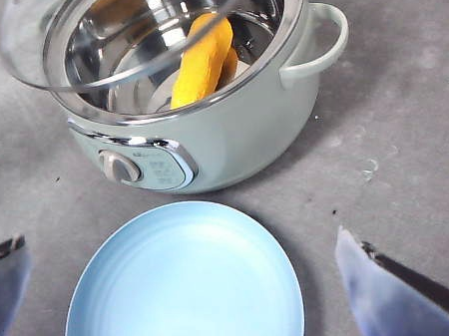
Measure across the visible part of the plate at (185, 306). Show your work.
Real size ≈ 20.0 cm
Opposite edges: (71, 301), (302, 301)
Size in pixels = 302 − 71 = 231 px
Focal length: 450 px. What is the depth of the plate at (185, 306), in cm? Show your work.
Distance from the camera = focal length × real size / size in pixels = 450 × 20.0 / 231 = 39.0 cm
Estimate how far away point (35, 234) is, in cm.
48.1
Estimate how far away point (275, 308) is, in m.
0.357
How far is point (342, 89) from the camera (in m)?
0.453
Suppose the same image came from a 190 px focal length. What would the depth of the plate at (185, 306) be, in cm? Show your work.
Distance from the camera = focal length × real size / size in pixels = 190 × 20.0 / 231 = 16.5 cm
